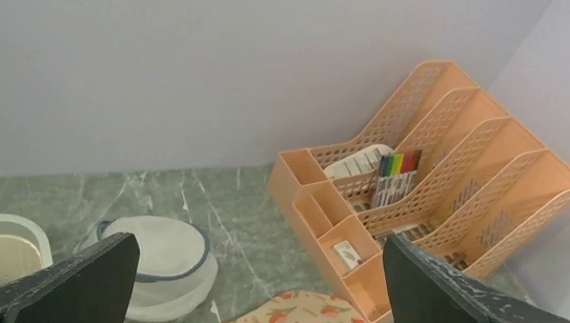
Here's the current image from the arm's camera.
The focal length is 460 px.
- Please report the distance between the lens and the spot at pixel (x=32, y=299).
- 85 millimetres
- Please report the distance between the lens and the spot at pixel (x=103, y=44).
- 630 millimetres
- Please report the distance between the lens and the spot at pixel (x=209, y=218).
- 773 millimetres
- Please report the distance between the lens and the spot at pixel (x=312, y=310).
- 648 millimetres
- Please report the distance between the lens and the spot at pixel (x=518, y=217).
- 769 millimetres
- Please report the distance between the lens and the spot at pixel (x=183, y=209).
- 768 millimetres
